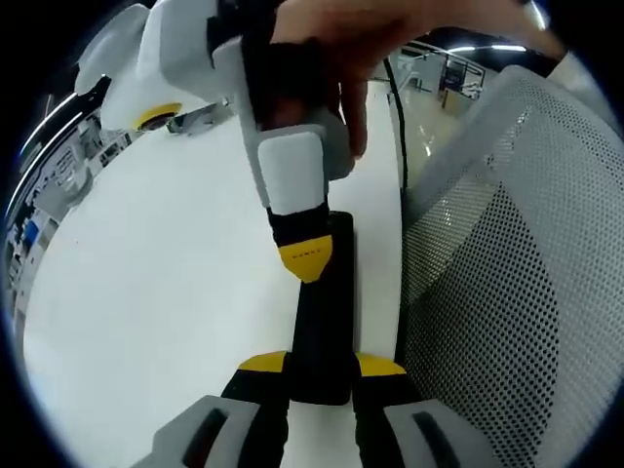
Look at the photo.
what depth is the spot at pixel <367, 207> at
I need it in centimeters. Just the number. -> 21
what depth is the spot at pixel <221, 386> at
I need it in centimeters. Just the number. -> 11
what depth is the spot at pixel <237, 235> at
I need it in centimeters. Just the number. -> 19
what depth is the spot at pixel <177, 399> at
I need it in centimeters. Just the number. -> 9
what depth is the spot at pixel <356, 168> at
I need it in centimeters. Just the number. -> 25
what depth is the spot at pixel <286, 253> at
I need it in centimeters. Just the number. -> 10
